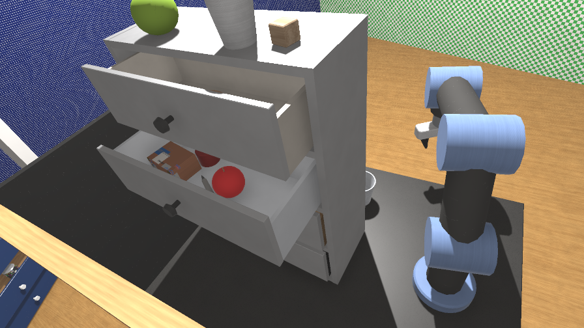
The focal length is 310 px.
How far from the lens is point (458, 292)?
70.4cm

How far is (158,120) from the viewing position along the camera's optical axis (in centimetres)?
48.7

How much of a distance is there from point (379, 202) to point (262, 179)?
0.45 m

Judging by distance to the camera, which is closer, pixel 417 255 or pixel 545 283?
pixel 417 255

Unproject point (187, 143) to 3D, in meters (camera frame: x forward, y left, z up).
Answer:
(0.544, 0.184, 0.036)

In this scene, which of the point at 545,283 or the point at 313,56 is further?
the point at 545,283

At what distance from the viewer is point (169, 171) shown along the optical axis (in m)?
0.67

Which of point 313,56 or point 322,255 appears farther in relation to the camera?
point 322,255

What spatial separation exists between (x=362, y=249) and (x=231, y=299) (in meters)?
0.38

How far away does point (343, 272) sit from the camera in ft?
2.67

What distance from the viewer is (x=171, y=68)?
0.72m

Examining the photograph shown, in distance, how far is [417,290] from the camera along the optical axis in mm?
734

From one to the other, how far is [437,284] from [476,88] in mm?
459

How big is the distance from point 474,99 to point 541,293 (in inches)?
57.80

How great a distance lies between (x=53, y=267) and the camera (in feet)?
0.75

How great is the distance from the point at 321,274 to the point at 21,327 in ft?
6.56

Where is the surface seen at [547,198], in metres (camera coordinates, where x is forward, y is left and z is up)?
(1.895, -1.567, -0.214)

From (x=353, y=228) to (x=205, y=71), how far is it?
0.51m

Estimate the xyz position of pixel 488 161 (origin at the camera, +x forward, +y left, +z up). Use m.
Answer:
(0.509, -0.323, 0.005)

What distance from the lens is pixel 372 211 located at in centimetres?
94.1

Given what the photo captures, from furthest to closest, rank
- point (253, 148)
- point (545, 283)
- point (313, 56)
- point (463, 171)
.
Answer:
point (545, 283), point (463, 171), point (253, 148), point (313, 56)

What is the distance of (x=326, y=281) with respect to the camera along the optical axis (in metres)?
0.79

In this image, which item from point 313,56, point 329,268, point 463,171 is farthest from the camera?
point 329,268
